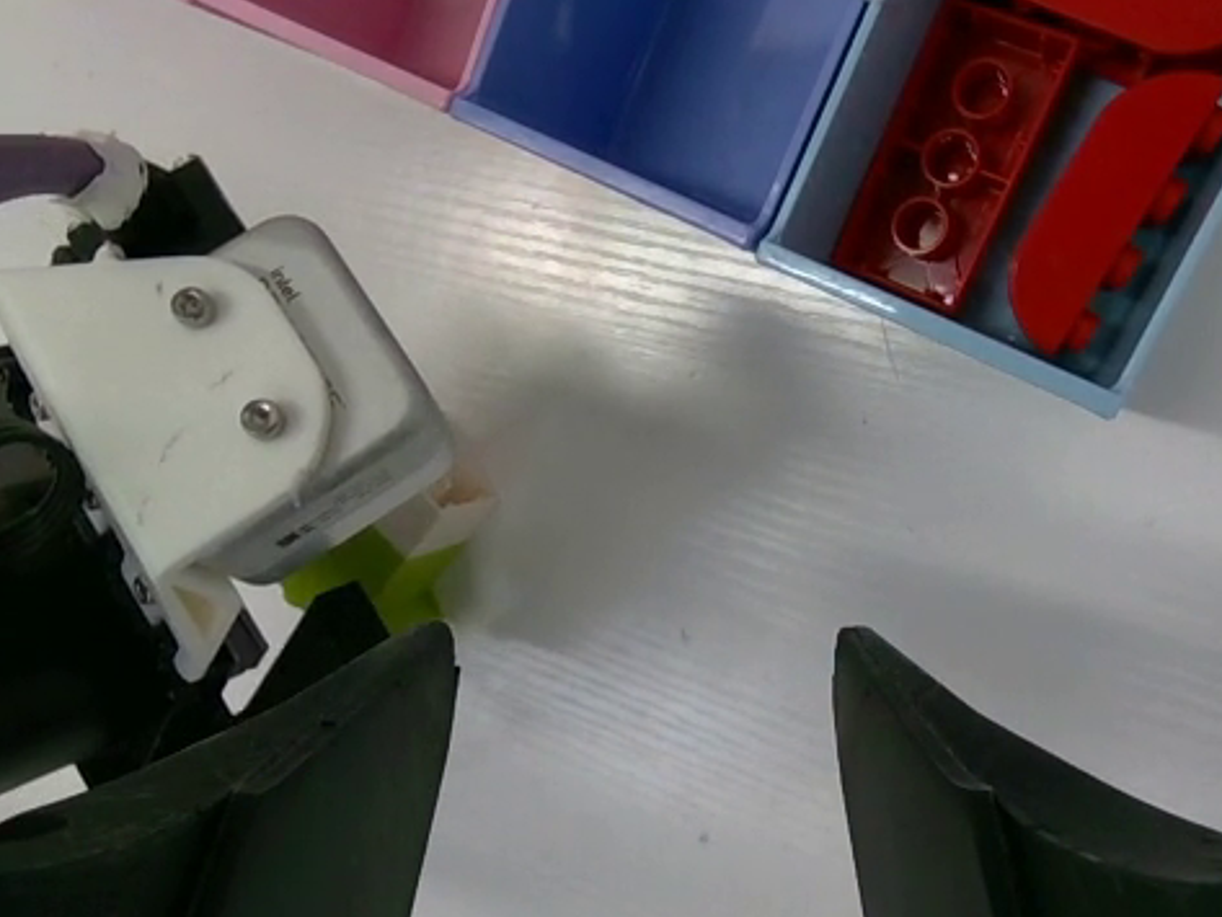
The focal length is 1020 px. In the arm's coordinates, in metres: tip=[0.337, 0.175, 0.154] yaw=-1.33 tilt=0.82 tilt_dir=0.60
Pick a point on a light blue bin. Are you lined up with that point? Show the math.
Light blue bin: at (1016, 362)
Where the gripper would land if it went straight down: (835, 535)
Offset right in the image ≈ 0.049 m
Offset up in the image ≈ 0.044 m
Image right, in the arm's axes = (cos(yaw), sin(yaw)) = (cos(-1.33), sin(-1.33)) = (0.238, -0.971)
Image up, in the arm's axes = (-sin(yaw), cos(yaw)) = (0.971, 0.238)
Move = offset right × image right + offset up × image up = 0.049 × (0.238, -0.971) + 0.044 × (0.971, 0.238) = (0.054, -0.037) m
Goal = tip + move = (0.337, 0.175) + (0.054, -0.037) = (0.391, 0.138) m
Distance to move = √(0.054² + (-0.037)²) = 0.065 m
Lined up (within 0.02 m)? 0.065 ≥ 0.02, so no
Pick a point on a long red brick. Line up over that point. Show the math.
Long red brick: at (959, 143)
Where the gripper would land if it went straight down: (835, 535)
Offset right in the image ≈ 0.032 m
Offset up in the image ≈ 0.096 m
Image right, in the arm's axes = (cos(yaw), sin(yaw)) = (cos(-1.33), sin(-1.33)) = (0.238, -0.971)
Image up, in the arm's axes = (-sin(yaw), cos(yaw)) = (0.971, 0.238)
Move = offset right × image right + offset up × image up = 0.032 × (0.238, -0.971) + 0.096 × (0.971, 0.238) = (0.101, -0.008) m
Goal = tip + move = (0.337, 0.175) + (0.101, -0.008) = (0.438, 0.167) m
Distance to move = √(0.101² + (-0.008)²) = 0.101 m
Already lined up (within 0.02 m)? 0.101 ≥ 0.02, so no
